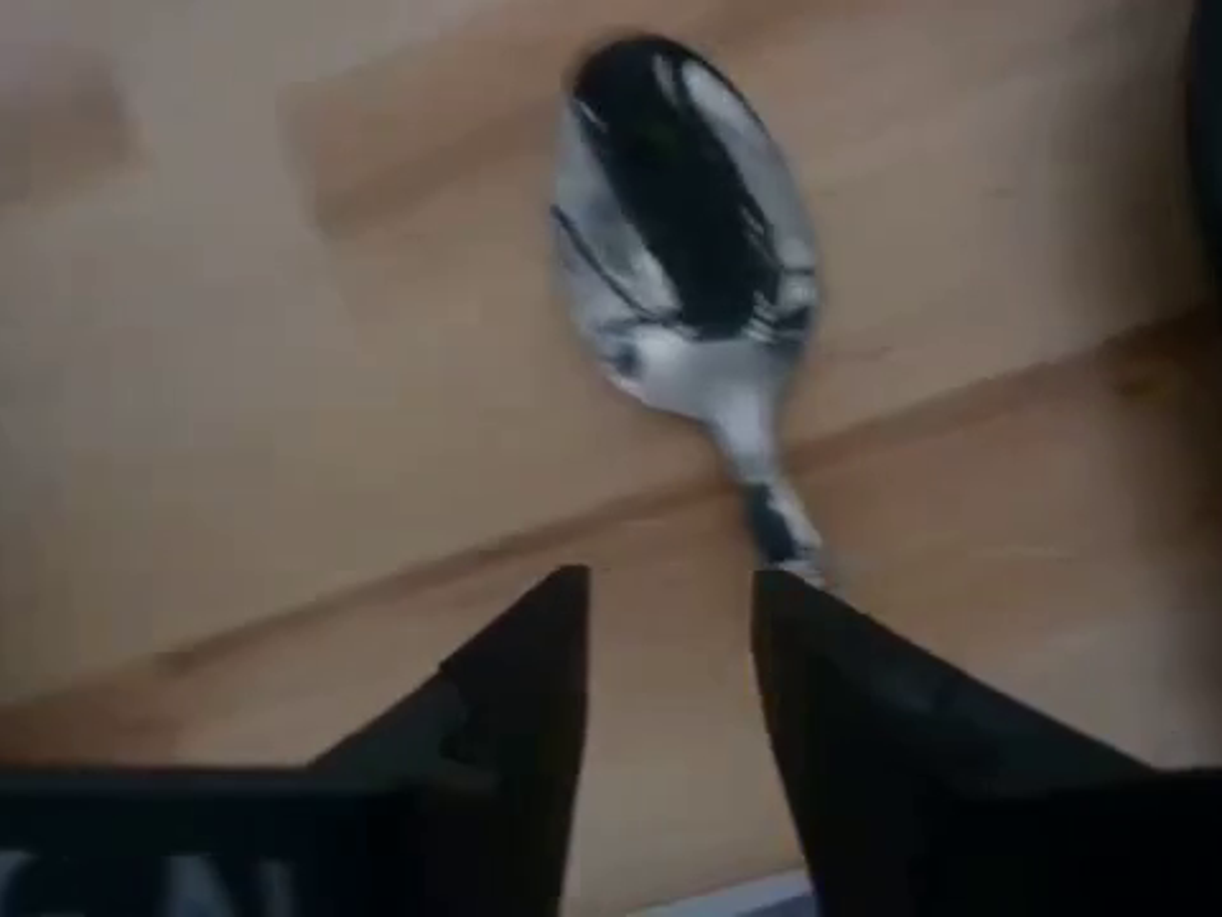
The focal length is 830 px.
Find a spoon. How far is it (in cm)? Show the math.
Position in the image: (678, 215)
Edges: (589, 342), (819, 289)
Span in pixels = √((819 − 589)² + (342 − 289)²) = 236 px
Real span ≈ 3.8 cm
Depth = focal length × real span / span in pixels = 830 × 3.8 / 236 = 13.4 cm
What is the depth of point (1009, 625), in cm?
14.9
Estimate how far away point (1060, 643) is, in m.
0.148
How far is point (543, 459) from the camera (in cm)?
15.6
